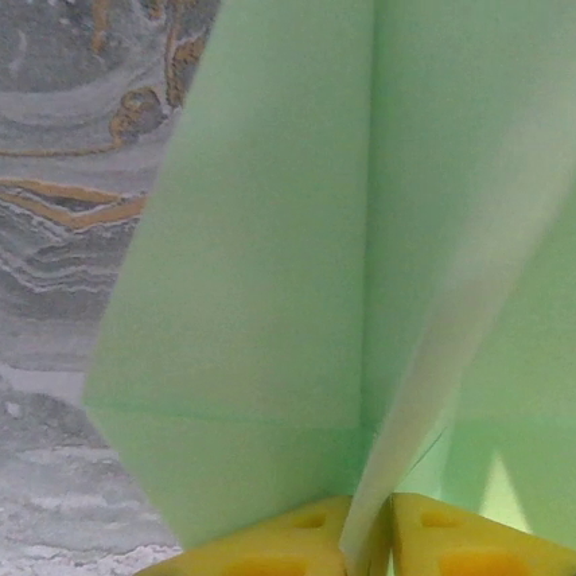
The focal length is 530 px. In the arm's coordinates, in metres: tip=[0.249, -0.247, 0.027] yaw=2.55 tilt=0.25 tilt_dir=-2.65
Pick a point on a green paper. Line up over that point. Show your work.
Green paper: pixel (323, 175)
Spot straight below the gripper: (361, 485)
Gap right in the image ≈ -0.006 m
Gap up in the image ≈ 0.059 m
Image right, in the arm's axes = (cos(yaw), sin(yaw)) = (cos(2.55), sin(2.55)) = (-0.830, 0.558)
Image up, in the arm's axes = (-sin(yaw), cos(yaw)) = (-0.558, -0.830)
Move = gap right × image right + gap up × image up = -0.006 × (-0.830, 0.558) + 0.059 × (-0.558, -0.830) = (-0.028, -0.052) m
Goal = tip + move = (0.249, -0.247) + (-0.028, -0.052) = (0.221, -0.299) m
Distance to move = √((-0.028)² + (-0.052)²) = 0.059 m
Already lined up (within 0.02 m)? 0.059 ≥ 0.02, so no
